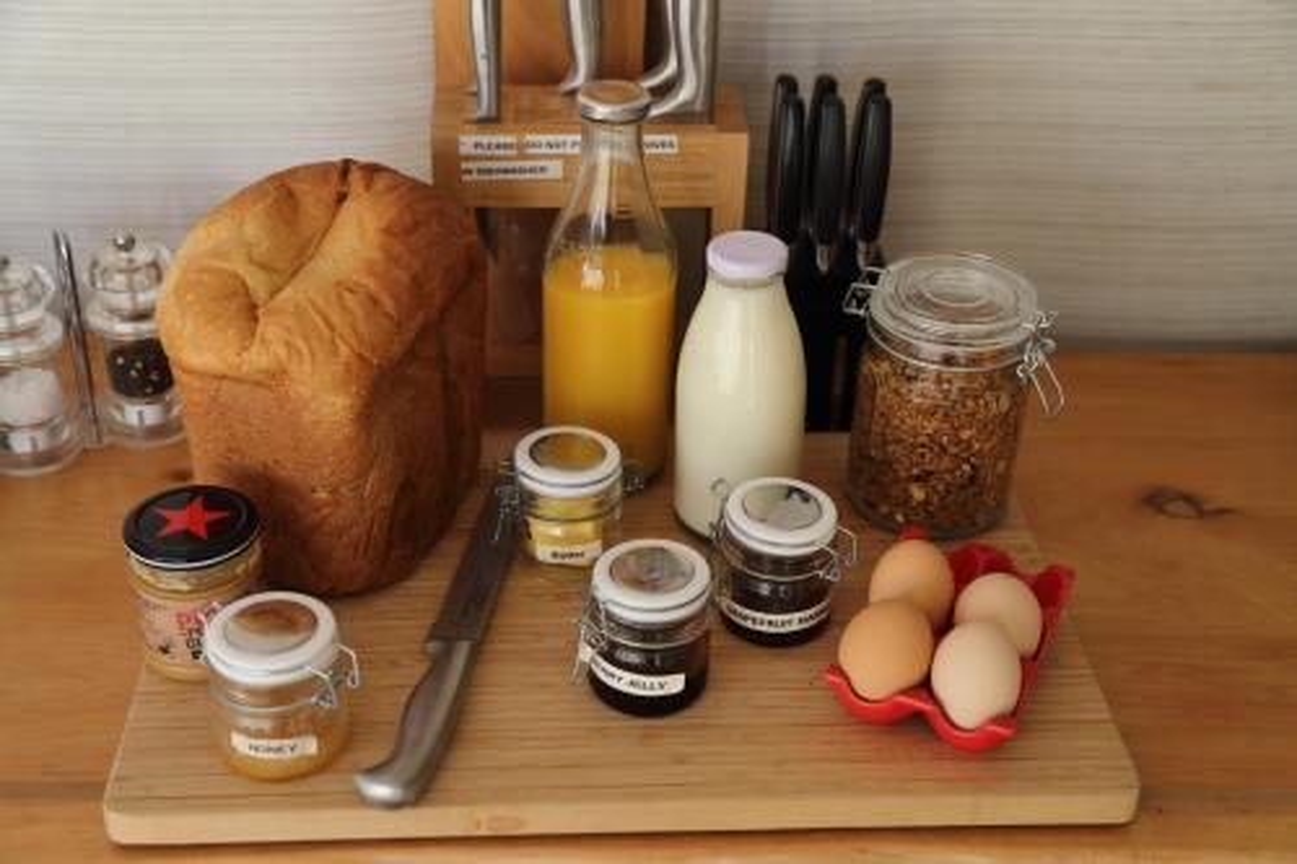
<question>I need to know: is the glass pepper shaker @ column 130, row 343 over 2 meters from the camera?
(a) Yes
(b) No</question>
<answer>b</answer>
<question>Where along the depth axis is the red silicone egg holder, counting from the camera?
(a) 0.77 meters
(b) 1.23 meters</question>
<answer>b</answer>
<question>Give me the range from the camera to the glass bottle of orange juice @ column 610, row 289.
(a) 0.85 meters
(b) 2.08 meters
(c) 1.33 meters
(d) 3.25 meters</question>
<answer>c</answer>
